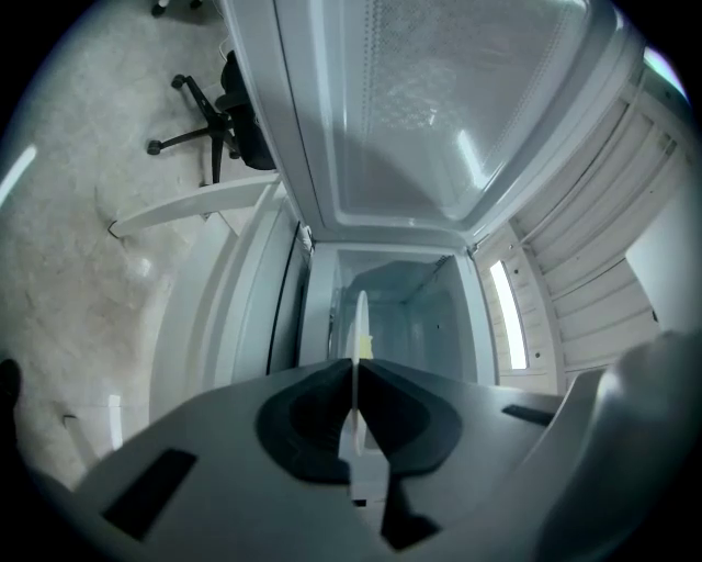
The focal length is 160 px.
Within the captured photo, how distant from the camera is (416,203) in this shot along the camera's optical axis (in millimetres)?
150

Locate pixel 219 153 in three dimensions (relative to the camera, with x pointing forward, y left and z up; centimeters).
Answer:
(54.7, 62.9, 60.0)

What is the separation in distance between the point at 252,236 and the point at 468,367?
0.944 ft

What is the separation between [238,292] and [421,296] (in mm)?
327

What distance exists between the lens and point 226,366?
0.101m

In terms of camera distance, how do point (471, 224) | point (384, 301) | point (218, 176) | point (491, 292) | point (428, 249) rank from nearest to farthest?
1. point (471, 224)
2. point (428, 249)
3. point (384, 301)
4. point (218, 176)
5. point (491, 292)

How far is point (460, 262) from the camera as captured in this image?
0.680 ft

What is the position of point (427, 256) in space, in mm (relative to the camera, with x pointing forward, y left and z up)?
(222, -107, 32)

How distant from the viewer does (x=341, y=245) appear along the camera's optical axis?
0.218 meters

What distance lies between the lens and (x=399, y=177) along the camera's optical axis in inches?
4.85

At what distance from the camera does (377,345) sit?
0.389m

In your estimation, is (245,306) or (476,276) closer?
(245,306)

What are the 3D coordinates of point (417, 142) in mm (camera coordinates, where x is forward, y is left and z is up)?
(92, -46, 96)

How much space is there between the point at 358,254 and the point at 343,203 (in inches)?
3.24

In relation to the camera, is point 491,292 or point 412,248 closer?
point 412,248

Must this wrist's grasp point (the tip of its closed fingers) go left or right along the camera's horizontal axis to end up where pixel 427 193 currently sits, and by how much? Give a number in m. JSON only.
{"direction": "right", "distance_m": 0.062}

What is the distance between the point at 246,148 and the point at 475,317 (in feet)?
2.522

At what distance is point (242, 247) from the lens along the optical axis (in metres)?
0.148

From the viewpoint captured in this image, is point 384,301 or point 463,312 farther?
point 384,301

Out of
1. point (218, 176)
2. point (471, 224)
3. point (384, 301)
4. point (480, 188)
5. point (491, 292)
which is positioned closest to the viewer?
point (480, 188)

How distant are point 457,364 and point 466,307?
0.264ft

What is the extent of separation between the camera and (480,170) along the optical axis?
0.102m

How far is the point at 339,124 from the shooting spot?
3.35 inches

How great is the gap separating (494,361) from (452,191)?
195mm

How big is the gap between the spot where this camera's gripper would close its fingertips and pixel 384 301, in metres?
0.316

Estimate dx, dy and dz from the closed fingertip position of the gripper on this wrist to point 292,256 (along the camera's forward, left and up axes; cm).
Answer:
(8.0, 7.9, 8.0)

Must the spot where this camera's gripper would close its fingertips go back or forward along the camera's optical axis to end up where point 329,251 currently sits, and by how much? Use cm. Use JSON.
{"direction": "forward", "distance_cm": 10.4}
